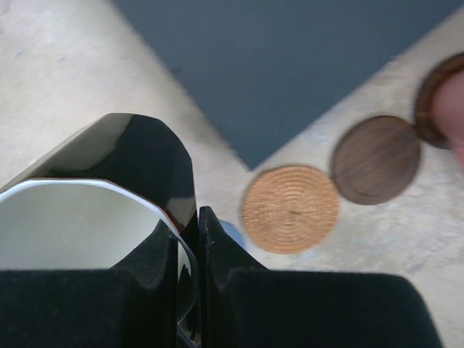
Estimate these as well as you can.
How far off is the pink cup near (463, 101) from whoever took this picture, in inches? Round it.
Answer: 10 in
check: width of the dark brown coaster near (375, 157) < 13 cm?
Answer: Yes
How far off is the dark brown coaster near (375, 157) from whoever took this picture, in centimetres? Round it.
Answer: 30 cm
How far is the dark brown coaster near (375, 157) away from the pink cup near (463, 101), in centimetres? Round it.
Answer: 8 cm
